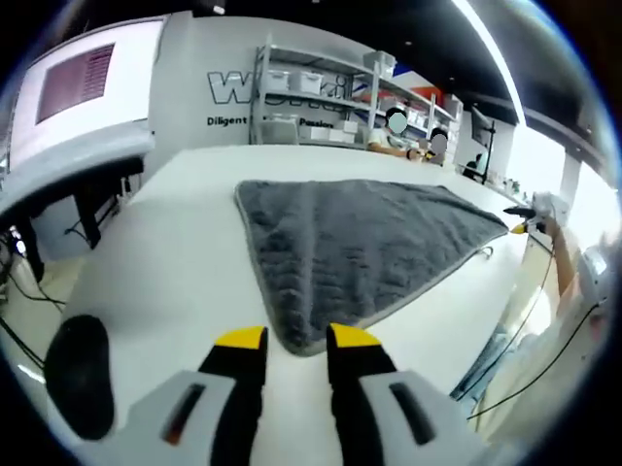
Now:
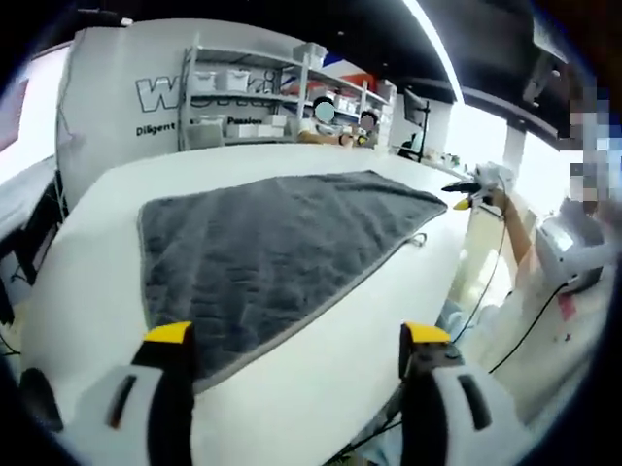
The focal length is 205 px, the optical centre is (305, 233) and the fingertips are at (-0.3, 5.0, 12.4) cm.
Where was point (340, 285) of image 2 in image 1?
[432, 275]
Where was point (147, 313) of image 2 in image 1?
[259, 276]
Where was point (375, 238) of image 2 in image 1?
[454, 243]
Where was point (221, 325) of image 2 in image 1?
[341, 292]
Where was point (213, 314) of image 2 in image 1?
[331, 282]
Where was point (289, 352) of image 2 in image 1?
[397, 323]
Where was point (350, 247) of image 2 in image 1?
[436, 246]
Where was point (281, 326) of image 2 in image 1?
[391, 299]
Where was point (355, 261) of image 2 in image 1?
[441, 258]
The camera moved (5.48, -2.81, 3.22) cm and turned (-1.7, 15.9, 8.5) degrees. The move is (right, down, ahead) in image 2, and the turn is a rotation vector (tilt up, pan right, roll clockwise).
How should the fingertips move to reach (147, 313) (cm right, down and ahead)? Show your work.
Same point in image 1: (259, 276)
Lens distortion: too large to triangulate
Depth: about 13.2 cm
Right of the camera: about -14.2 cm
Down from the camera: about 7.2 cm
Offset = (right, down, depth) - fingertips = (-14.2, 7.2, 13.2) - (-0.3, 5.0, 12.4) = (-13.9, 2.2, 0.8) cm
Would closing now pinch that exact spot? no
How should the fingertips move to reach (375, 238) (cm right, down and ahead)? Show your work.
Same point in image 1: (454, 243)
Lens distortion: too large to triangulate
Depth: about 29.1 cm
Right of the camera: about 10.3 cm
Down from the camera: about 0.7 cm
Offset = (right, down, depth) - fingertips = (10.3, 0.7, 29.1) - (-0.3, 5.0, 12.4) = (10.6, -4.3, 16.7) cm
Would closing now pinch that exact spot? no
